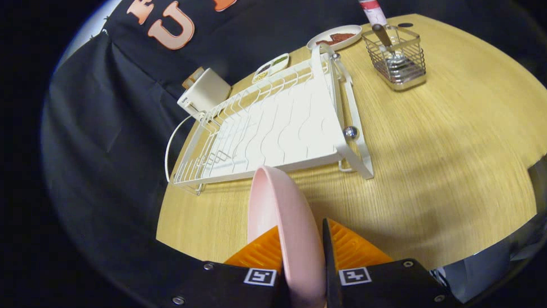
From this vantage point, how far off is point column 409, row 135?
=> Approximately 19.4 centimetres.
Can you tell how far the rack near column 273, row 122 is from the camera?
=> About 38.7 centimetres from the camera.
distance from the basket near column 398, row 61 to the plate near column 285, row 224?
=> Roughly 27.2 centimetres in a straight line.
